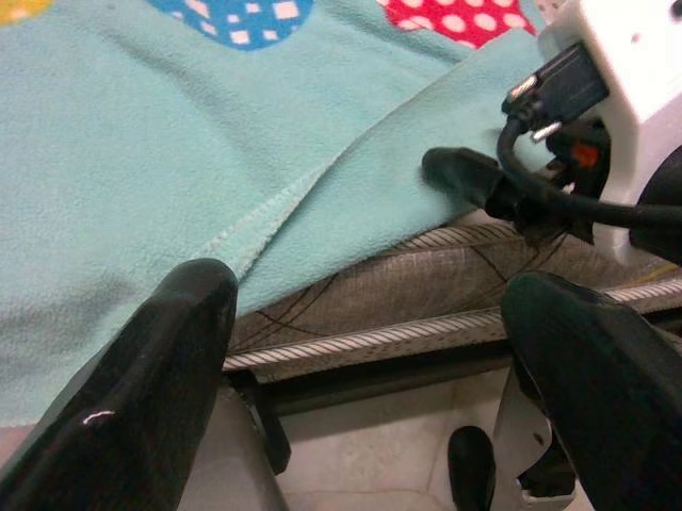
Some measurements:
[request] Could you estimate how far the surface at (406,408) is from the camera, in centimeters?
[reply] 63.9cm
[request] Please tell me the depth of the surface at (175,52) as seen from the camera. Answer in centimeters.
[reply] 26.4cm
[request] what is distance of the surface at (623,425) to the camera
Answer in centimeters.
[reply] 6.5cm
[request] How far does the surface at (577,345) lie from the point of view of this shot, in centimeters?
[reply] 7.5cm
[request] Of the surface at (22,260) and the surface at (51,48), which has the smaller depth?
[reply] the surface at (22,260)
[request] How far is the surface at (406,408) from the surface at (175,52), in centimeters?
[reply] 55.1cm
